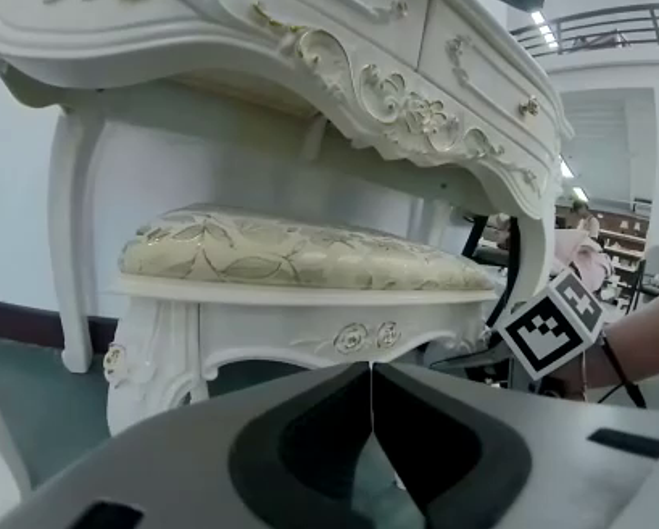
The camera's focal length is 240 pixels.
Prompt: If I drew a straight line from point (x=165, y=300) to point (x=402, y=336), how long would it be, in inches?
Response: 7.2 inches

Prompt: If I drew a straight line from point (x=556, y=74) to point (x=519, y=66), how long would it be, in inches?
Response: 130.3 inches

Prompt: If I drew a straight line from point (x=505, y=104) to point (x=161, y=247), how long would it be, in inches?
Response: 16.2 inches

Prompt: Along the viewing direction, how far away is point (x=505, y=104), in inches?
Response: 9.5 inches

